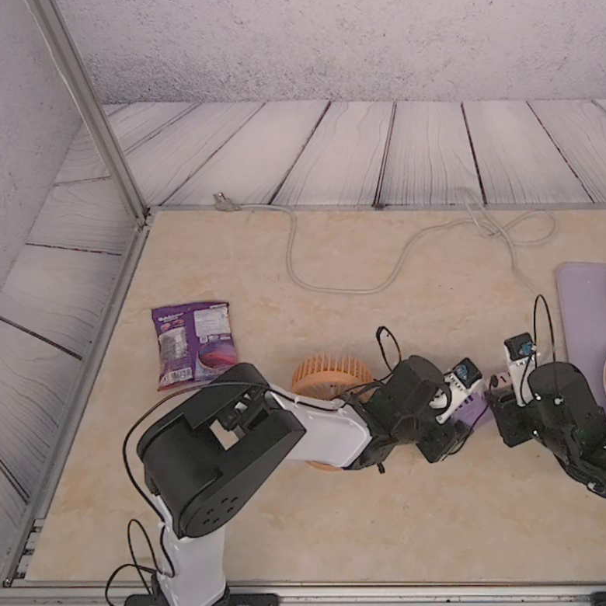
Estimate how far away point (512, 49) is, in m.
0.998
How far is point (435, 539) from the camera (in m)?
0.819
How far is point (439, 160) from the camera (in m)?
1.177
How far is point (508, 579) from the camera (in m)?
0.788
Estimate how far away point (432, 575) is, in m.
0.790
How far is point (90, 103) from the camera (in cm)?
104.8
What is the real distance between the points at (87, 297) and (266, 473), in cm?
72.3
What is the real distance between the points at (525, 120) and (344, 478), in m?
0.710
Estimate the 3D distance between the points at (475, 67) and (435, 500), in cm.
71.1
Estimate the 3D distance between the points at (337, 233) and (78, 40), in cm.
56.8
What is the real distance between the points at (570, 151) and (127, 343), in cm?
90.6
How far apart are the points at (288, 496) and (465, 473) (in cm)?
26.4
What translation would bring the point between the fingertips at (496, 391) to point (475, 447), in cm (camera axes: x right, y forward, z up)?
-3.0, 1.4, -9.0
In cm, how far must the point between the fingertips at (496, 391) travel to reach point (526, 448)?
10.2
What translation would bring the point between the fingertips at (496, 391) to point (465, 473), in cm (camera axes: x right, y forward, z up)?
-4.9, -1.9, -11.7
